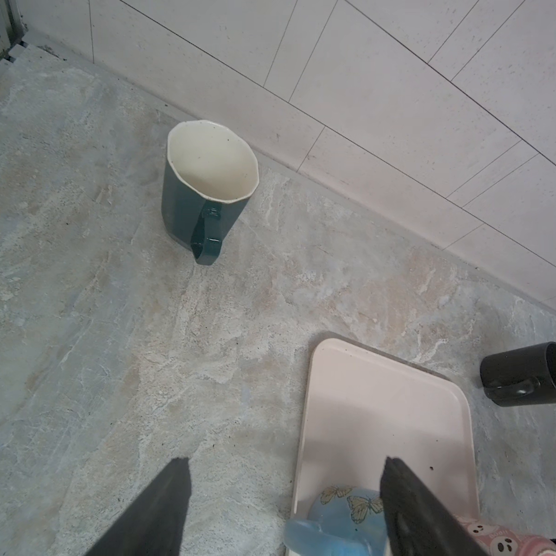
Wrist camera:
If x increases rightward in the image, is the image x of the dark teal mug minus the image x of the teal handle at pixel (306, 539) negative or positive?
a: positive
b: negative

b

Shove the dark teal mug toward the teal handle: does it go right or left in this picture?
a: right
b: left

a

